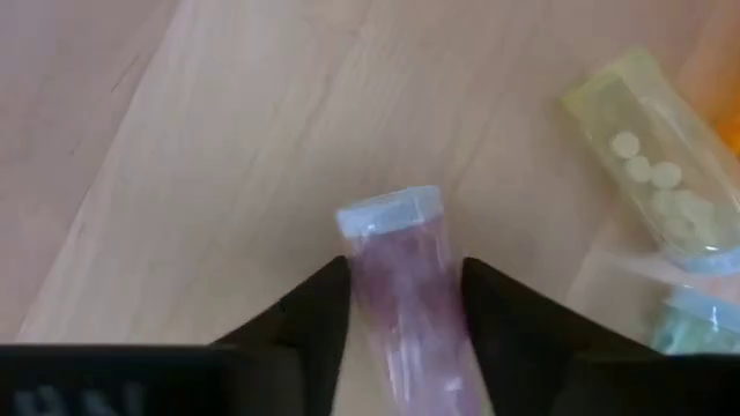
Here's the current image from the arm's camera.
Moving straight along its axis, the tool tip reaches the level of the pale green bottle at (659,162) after 1.0 centimetres.
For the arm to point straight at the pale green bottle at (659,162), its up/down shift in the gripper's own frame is 3.2 centimetres up.
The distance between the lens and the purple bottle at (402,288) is 10.2 centimetres.
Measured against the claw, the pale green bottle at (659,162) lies right.
